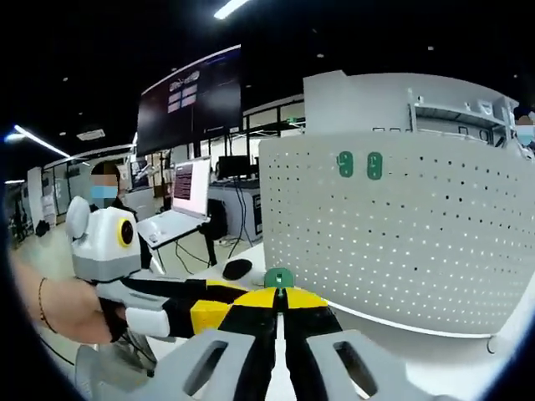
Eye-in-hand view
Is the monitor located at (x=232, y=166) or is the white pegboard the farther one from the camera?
The monitor.
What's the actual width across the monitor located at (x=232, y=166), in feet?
I'd put it at 1.2 ft.
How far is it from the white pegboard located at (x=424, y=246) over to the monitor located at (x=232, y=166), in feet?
Straight line: 9.8 ft.
